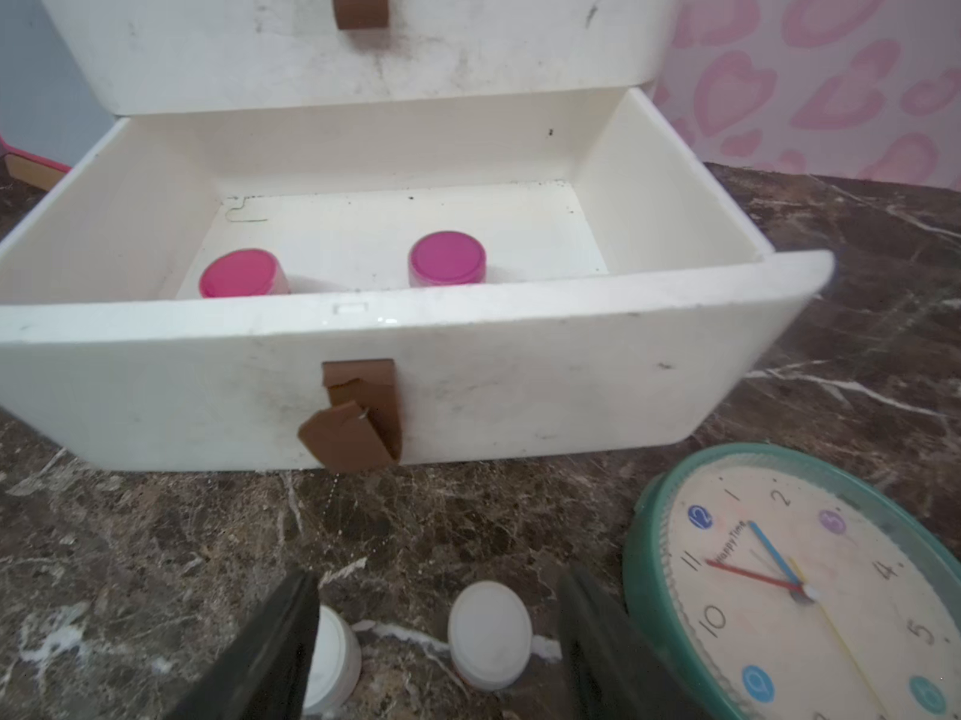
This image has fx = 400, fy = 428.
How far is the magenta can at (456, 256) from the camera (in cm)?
16.4
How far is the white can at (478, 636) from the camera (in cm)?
15.9
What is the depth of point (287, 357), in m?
0.113
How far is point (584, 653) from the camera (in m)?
0.080
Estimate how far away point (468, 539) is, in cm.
21.3
